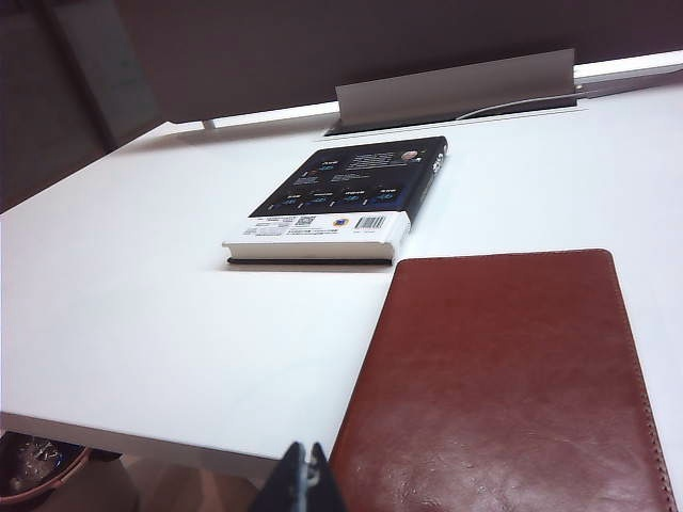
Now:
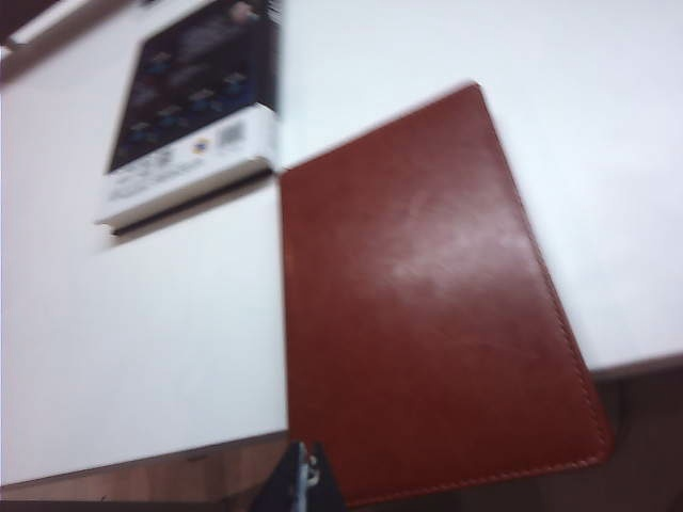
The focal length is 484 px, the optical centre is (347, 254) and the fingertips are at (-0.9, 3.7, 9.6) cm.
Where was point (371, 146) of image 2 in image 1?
[495, 264]
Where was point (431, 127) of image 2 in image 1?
[556, 267]
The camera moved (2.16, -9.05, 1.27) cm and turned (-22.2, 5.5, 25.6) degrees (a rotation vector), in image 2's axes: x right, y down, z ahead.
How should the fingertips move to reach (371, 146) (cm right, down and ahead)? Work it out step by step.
In image 1: (495, 264)
Lens distortion: small
Corrected for the turn = (495, 264) rotated by (22.2, -5.5, -25.6) degrees = (403, 15)
Parallax in y = 15 - 146 = -131 px
Pixels from centre = 15 - 254 = -239 px
Depth = (focal length · move down - pixels from centre · move ahead) / parallax = (484 · (-9.05) - (-239) · 1.27) / (-131) = (-4380.2 - (-303.53)) / (-131) = -4076.67 / (-131) = 31.1 cm
Right of the camera = (x - centre x) · depth / focal length = (371 - 347) · 31.1 / 484 = 1.5 cm
Down from the camera = (y - centre y) · depth / focal length = (146 - 254) · 31.1 / 484 = -6.9 cm
Offset = (right, down, depth) - fingertips = (1.5, -6.9, 31.1) - (-0.9, 3.7, 9.6) = (2.4, -10.6, 21.5) cm
Is that point where the fingertips would close? no
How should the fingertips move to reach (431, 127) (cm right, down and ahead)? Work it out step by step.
In image 1: (556, 267)
Lens distortion: small
Corrected for the turn = (556, 267) rotated by (22.2, -5.5, -25.6) degrees = (463, -10)
Parallax in y = -10 - 127 = -137 px
Pixels from centre = -10 - 254 = -264 px
Depth = (focal length · move down - pixels from centre · move ahead) / parallax = (484 · (-9.05) - (-264) · 1.27) / (-137) = (-4380.2 - (-335.28)) / (-137) = -4044.92 / (-137) = 29.5 cm
Right of the camera = (x - centre x) · depth / focal length = (431 - 347) · 29.5 / 484 = 5.1 cm
Down from the camera = (y - centre y) · depth / focal length = (127 - 254) · 29.5 / 484 = -7.7 cm
Offset = (right, down, depth) - fingertips = (5.1, -7.7, 29.5) - (-0.9, 3.7, 9.6) = (6.0, -11.4, 19.9) cm
Is that point where the fingertips would close? no
